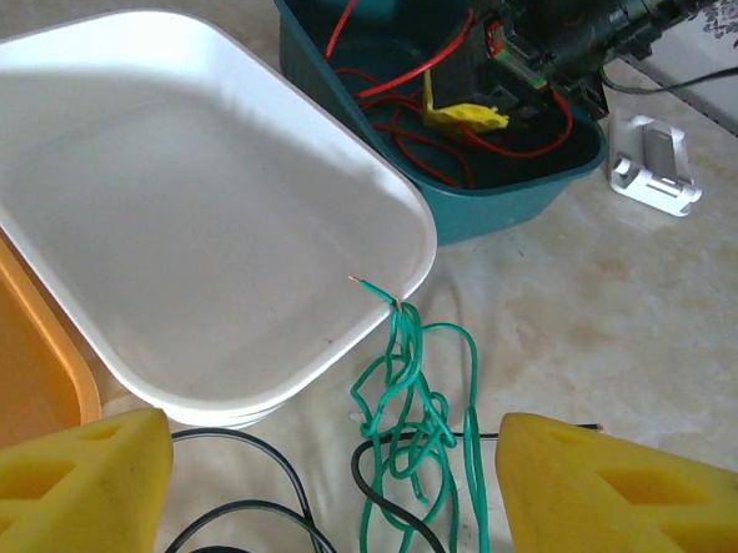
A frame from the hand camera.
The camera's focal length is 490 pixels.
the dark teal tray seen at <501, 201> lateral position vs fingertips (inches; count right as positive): +4
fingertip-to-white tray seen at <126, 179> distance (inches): 10
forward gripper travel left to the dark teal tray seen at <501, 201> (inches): 7
